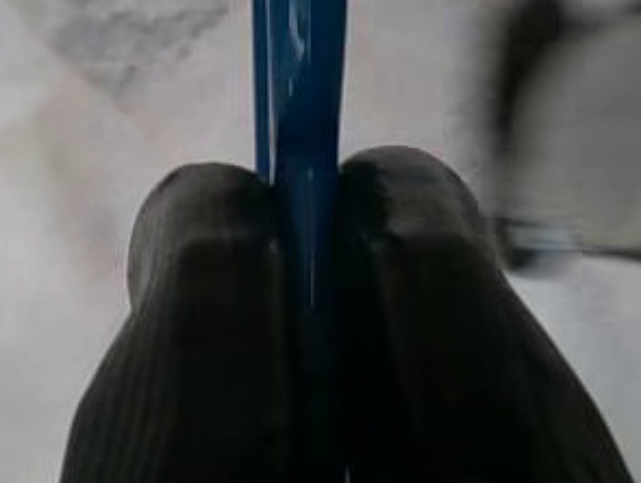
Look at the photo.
Input: Hey, which is nearer the camera, the surface at [324, 323] or the surface at [66, 107]?
A. the surface at [66, 107] B. the surface at [324, 323]
Output: B
Input: How far back from the lens is the surface at [444, 259]?
A. 75 millimetres B. 158 millimetres C. 713 millimetres D. 336 millimetres
Output: A
Input: depth of the surface at [240, 190]
A. 49 millimetres B. 85 millimetres
Output: B
Input: Please tell me the depth of the surface at [9, 44] as seen from the camera.
A. 174 millimetres B. 642 millimetres C. 334 millimetres D. 1234 millimetres
Output: B
Input: How far is the surface at [38, 329] from where the picture was taken?
A. 1327 millimetres B. 708 millimetres
Output: B
Input: Does the gap between the lens and the surface at [222, 59] exceed 1000 millimetres?
A. Yes B. No
Output: B
